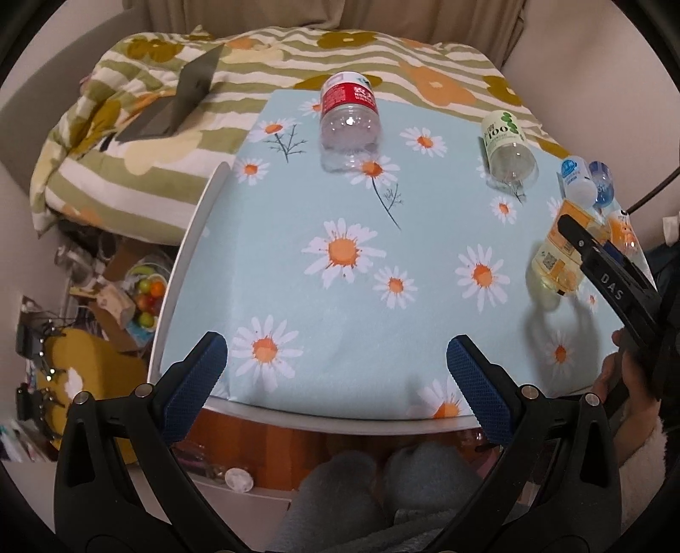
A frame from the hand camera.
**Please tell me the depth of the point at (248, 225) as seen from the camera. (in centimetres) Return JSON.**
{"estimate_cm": 22.3}

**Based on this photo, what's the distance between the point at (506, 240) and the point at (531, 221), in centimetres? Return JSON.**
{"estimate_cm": 6.3}

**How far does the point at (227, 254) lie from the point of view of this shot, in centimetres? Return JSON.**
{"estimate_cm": 20.4}

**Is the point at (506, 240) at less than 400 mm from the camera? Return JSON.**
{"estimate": true}

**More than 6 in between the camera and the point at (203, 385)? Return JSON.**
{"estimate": false}

